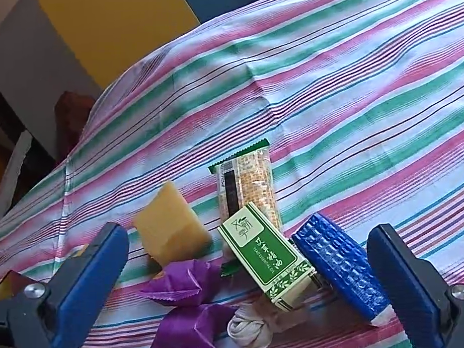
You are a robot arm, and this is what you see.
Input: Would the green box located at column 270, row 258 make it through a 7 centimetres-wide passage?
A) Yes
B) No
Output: A) Yes
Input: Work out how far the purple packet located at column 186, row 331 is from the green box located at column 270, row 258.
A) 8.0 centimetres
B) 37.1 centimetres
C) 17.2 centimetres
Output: A) 8.0 centimetres
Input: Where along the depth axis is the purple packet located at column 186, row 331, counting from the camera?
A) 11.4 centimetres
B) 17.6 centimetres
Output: B) 17.6 centimetres
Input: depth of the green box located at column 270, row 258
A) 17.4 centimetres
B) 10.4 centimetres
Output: A) 17.4 centimetres
